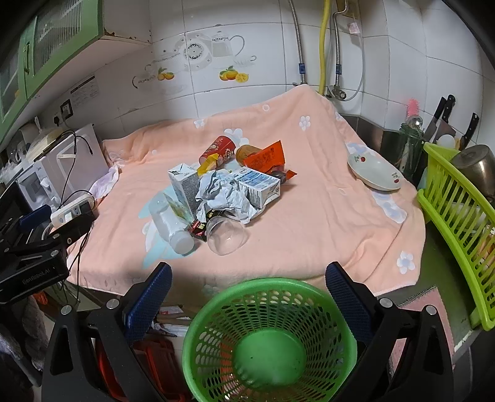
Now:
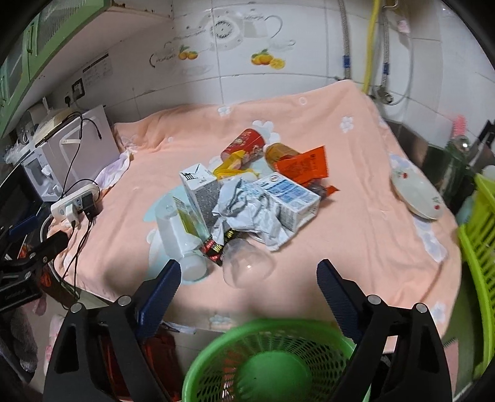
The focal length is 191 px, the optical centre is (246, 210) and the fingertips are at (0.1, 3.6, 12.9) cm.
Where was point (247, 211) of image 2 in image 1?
[222, 193]
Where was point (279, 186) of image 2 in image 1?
[247, 176]
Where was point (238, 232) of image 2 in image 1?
[217, 211]
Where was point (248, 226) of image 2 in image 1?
[224, 204]
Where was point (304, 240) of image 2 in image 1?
[271, 215]
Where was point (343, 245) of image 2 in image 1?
[305, 215]
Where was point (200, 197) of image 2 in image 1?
[185, 186]
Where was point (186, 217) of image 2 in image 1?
[175, 206]
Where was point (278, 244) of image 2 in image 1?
[249, 217]
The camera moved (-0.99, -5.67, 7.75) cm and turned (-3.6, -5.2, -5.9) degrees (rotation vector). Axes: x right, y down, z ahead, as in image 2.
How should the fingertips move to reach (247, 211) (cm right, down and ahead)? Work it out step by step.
In image 1: (222, 193)
Lens distortion: small
Without the rotation = (222, 193) rotated by (3.6, 5.2, 5.9) degrees = (242, 179)
Disparity in y = 179 - 211 = -32 px
Pixels from centre = 179 - 210 = -31 px
Depth = (focal length * move down - pixels from centre * move ahead) / disparity = (191 * (-5.67) - (-31) * 7.75) / (-32) = (-1082.97 - (-240.25)) / (-32) = -842.72 / (-32) = 26.3 cm
Right of the camera = (x - centre x) * depth / focal length = (247 - 246) * 26.3 / 191 = 0.1 cm
Down from the camera = (y - centre y) * depth / focal length = (211 - 210) * 26.3 / 191 = 0.1 cm
From the fingertips = (right, down, depth) - fingertips = (0.1, 0.1, 26.3) - (0.1, 3.6, 12.9) = (0.0, -3.5, 13.4) cm
Would the fingertips close on that exact spot? no
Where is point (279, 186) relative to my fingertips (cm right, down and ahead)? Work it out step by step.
In image 1: (247, 176)
Lens distortion: small
Without the rotation = (247, 176) rotated by (3.6, 5.2, 5.9) degrees = (269, 164)
Disparity in y = 164 - 186 = -22 px
Pixels from centre = 164 - 210 = -46 px
Depth = (focal length * move down - pixels from centre * move ahead) / disparity = (191 * (-5.67) - (-46) * 7.75) / (-22) = (-1082.97 - (-356.5)) / (-22) = -726.47 / (-22) = 33.0 cm
Right of the camera = (x - centre x) * depth / focal length = (279 - 246) * 33.0 / 191 = 5.7 cm
Down from the camera = (y - centre y) * depth / focal length = (186 - 210) * 33.0 / 191 = -4.1 cm
From the fingertips = (right, down, depth) - fingertips = (5.7, -4.1, 33.0) - (0.1, 3.6, 12.9) = (5.6, -7.7, 20.1) cm
Would the fingertips close on that exact spot? no
